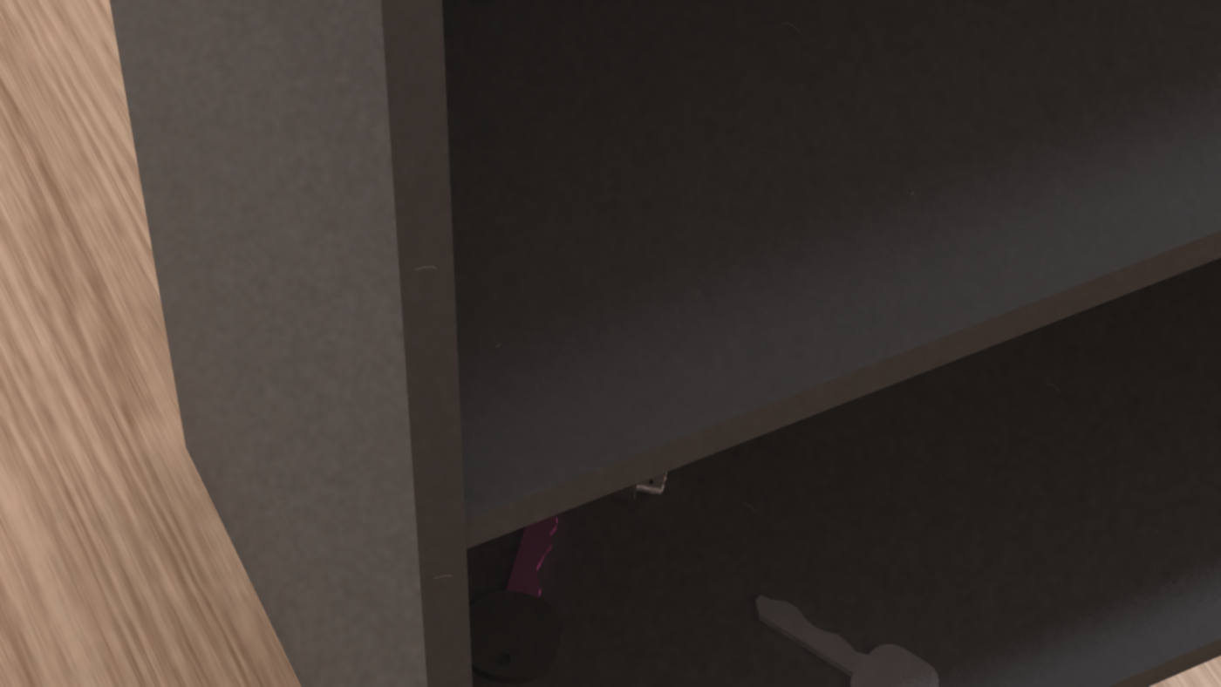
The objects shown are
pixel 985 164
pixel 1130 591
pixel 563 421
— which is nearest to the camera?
pixel 563 421

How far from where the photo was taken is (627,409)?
564 millimetres

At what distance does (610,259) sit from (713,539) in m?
0.189

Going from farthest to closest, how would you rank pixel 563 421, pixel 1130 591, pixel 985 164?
pixel 1130 591, pixel 985 164, pixel 563 421

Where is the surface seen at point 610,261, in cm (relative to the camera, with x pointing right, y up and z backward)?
(0.0, 1.6, -58.6)

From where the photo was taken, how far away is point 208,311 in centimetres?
67.7

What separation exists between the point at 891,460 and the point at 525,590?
10.5 centimetres

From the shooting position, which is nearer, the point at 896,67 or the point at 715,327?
the point at 715,327

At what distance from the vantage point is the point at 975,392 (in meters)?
0.792

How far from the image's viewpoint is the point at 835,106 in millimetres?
613

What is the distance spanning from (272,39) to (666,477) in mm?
286

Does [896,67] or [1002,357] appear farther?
[1002,357]

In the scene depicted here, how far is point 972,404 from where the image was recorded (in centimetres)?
78.9

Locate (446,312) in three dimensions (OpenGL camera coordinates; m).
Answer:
(-0.028, 0.005, -0.497)

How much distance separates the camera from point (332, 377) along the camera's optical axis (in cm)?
56.6

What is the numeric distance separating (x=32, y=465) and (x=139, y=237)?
0.082 meters

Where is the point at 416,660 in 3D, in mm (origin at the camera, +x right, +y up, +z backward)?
(-39, -63, -586)

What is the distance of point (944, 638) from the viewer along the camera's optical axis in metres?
0.744

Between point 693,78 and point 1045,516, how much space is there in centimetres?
20.5

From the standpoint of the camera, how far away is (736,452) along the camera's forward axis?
2.555ft

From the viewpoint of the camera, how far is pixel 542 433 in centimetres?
56.0

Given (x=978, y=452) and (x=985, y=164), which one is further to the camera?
(x=978, y=452)

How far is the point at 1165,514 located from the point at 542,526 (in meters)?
0.162
